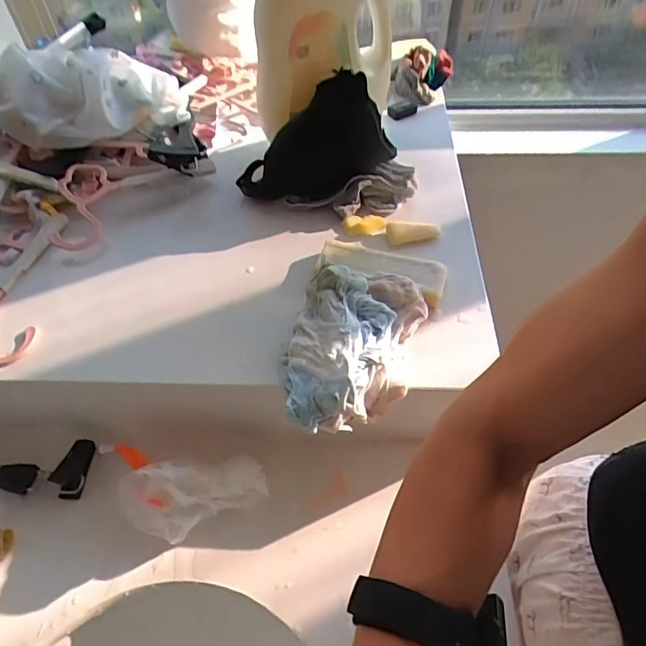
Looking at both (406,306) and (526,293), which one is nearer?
(406,306)

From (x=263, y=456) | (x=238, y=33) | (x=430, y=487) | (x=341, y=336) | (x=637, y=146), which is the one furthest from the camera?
(x=637, y=146)

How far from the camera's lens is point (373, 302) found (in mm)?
458

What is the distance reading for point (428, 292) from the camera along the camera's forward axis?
480 millimetres

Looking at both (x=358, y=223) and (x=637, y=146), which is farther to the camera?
(x=637, y=146)

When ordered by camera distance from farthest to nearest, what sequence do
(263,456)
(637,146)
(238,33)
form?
(637,146)
(238,33)
(263,456)

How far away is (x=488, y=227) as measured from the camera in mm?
1126

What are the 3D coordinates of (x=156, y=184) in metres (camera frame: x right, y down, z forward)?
(-0.212, -0.176, 0.635)

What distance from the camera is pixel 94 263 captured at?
1.897 feet

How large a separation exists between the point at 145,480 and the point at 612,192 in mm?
1062

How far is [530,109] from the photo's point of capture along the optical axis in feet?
3.378

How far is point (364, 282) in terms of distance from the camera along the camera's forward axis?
465 mm

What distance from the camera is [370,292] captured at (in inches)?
18.18

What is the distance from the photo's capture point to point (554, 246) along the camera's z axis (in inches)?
44.14

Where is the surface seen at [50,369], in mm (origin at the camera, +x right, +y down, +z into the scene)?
(-249, 42, 455)

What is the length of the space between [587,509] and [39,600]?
0.462 m

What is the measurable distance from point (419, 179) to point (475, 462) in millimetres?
389

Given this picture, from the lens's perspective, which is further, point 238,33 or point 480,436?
point 238,33

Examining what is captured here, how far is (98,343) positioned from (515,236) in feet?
3.014

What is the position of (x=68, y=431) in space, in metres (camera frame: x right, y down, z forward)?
(-0.261, 0.111, 0.512)

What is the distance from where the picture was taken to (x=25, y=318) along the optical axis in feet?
1.614

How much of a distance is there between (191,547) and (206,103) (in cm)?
58.2

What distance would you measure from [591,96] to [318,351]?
93.5cm
